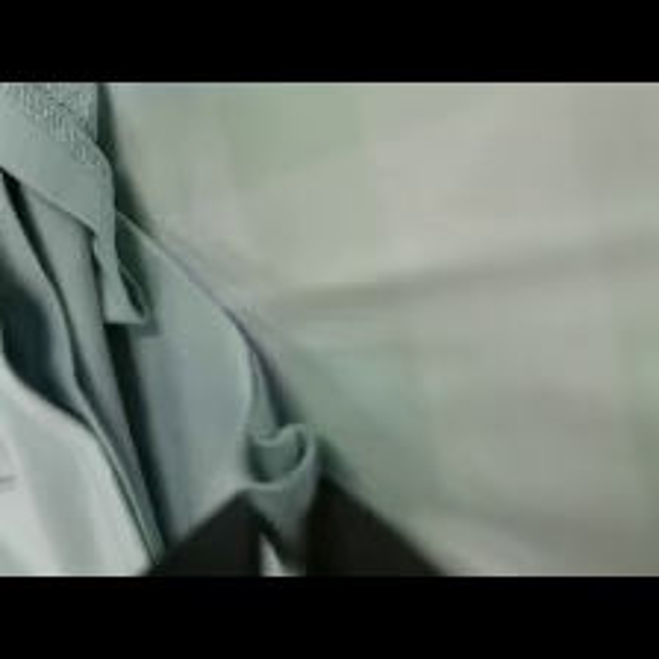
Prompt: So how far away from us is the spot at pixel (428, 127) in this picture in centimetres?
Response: 11.1 centimetres

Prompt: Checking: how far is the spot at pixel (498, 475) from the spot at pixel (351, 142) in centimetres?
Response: 6.8 centimetres

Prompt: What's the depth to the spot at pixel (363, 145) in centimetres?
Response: 12.0 centimetres

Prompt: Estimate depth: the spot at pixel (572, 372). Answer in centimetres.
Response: 11.1 centimetres

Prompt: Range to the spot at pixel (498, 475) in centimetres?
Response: 12.8 centimetres

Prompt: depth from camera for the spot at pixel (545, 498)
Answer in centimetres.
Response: 12.3 centimetres

